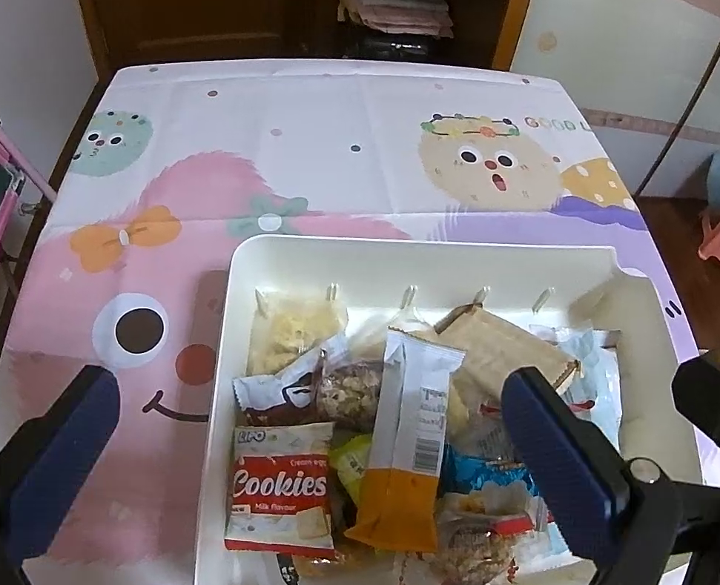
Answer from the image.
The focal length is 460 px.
The range from the camera to point x=541, y=385 is 10.2 cm.
Point x=416, y=261 sits 31.6 cm from the camera.
The distance between the lens and point x=2, y=119 is 85.0 cm.
The z-distance from the camera to point x=467, y=27 is 100.9 cm.
Comparing how far point x=55, y=75 and point x=342, y=425 are from the camera, the farther is point x=55, y=75.
Relative to the camera, point x=301, y=513 sits at a depth of 22.2 cm.
